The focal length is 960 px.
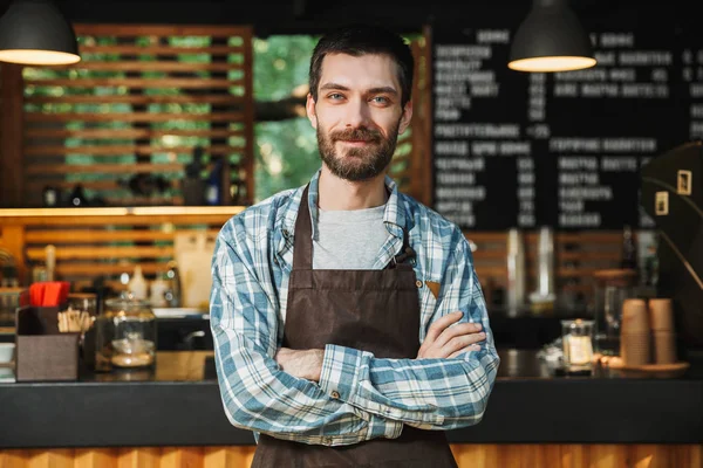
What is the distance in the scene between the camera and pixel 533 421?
9.80ft

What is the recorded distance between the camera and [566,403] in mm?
3006

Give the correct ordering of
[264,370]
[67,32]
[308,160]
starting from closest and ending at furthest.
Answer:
1. [264,370]
2. [67,32]
3. [308,160]

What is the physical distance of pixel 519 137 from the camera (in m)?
5.80

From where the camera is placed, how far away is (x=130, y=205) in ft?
18.7

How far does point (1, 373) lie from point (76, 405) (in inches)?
12.8

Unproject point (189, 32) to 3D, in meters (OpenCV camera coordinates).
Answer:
(-1.00, -1.25, 5.94)

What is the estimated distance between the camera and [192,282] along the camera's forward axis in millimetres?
5812

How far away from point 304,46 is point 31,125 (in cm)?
482

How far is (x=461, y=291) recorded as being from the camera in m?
2.12

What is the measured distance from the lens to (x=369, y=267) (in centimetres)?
206

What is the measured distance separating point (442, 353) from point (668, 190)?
186 centimetres

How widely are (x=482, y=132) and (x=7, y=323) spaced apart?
3.20m

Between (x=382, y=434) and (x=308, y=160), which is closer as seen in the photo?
(x=382, y=434)

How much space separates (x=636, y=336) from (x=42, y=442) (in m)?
1.95

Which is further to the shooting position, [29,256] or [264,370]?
[29,256]

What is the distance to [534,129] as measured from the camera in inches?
229

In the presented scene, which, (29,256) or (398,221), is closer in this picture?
(398,221)

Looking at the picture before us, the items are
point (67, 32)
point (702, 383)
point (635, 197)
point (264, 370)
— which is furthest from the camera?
point (635, 197)

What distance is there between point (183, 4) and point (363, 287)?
4311 mm

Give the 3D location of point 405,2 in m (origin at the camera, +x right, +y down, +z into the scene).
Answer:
(0.34, -1.43, 5.95)

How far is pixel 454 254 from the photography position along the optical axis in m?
2.15

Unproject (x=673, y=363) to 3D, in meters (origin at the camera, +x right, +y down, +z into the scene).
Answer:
(1.08, 0.43, 3.23)
